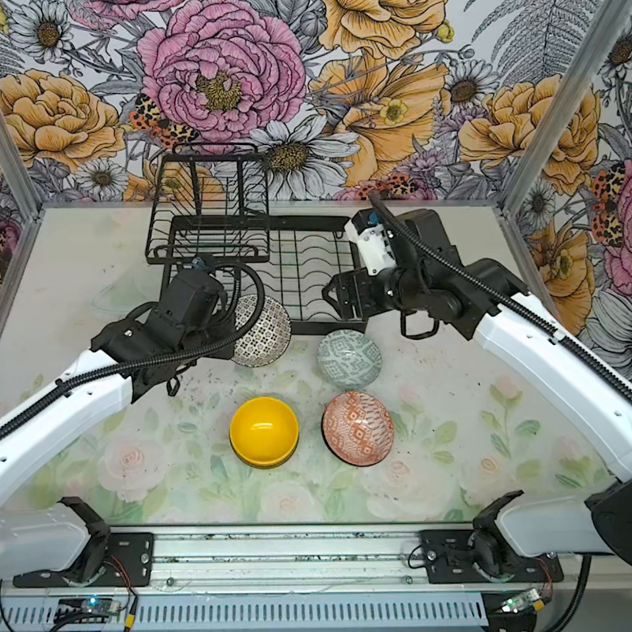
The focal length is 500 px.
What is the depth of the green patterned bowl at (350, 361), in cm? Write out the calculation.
Opposite edges: (327, 384), (373, 338)
Physical size ≈ 12.2 cm
Size in pixels = √((373 - 327)² + (384 - 338)²) = 65 px
Distance = focal length × physical size / size in pixels = 500 × 12.2 / 65 = 93.8 cm
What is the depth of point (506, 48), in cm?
97.5
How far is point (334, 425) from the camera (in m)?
0.86
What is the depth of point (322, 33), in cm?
95.5
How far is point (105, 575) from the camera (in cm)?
73.7
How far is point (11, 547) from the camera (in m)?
0.51
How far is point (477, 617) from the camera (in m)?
0.72
